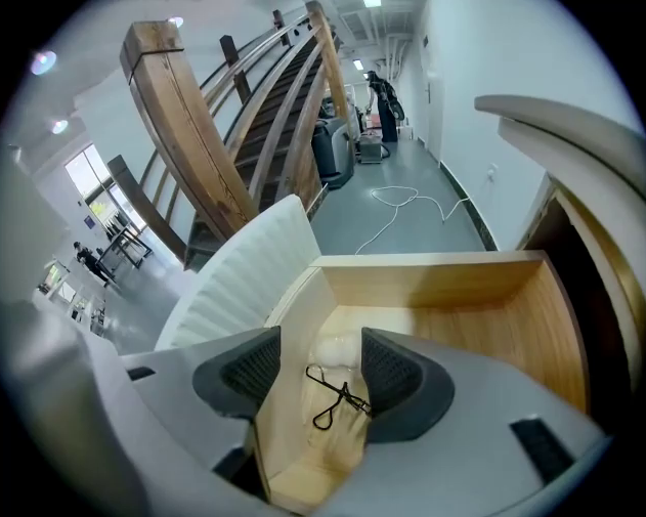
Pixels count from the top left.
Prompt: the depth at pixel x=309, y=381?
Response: I'd say 169 millimetres.

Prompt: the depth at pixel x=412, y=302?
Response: I'd say 195 millimetres.

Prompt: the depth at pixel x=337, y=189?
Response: I'd say 1632 millimetres.

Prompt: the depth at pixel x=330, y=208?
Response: I'd say 1413 millimetres.

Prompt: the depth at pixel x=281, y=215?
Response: I'd say 124 millimetres.

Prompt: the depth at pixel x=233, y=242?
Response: I'd say 104 millimetres.

